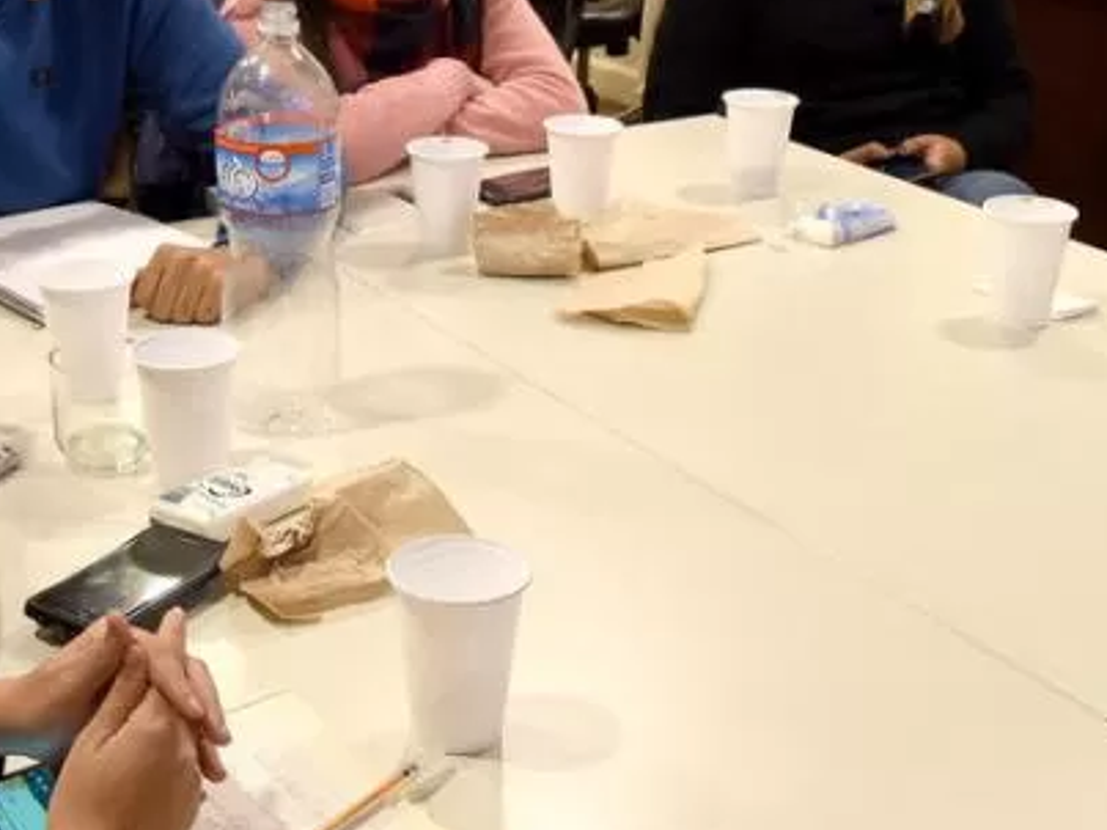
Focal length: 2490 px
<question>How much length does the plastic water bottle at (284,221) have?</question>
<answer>~0.30 m.</answer>
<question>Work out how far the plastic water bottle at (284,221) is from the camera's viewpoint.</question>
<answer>~1.72 m.</answer>
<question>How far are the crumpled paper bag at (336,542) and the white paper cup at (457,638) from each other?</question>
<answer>~0.21 m.</answer>
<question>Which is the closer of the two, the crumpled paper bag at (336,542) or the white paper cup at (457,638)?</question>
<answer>The white paper cup.</answer>
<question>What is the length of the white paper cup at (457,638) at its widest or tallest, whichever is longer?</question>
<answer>~0.10 m.</answer>
